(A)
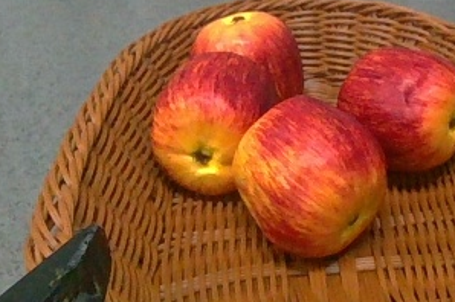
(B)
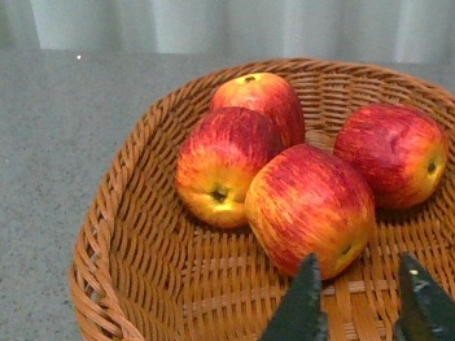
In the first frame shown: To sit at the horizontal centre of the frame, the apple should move left.
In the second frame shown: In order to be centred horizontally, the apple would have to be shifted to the left.
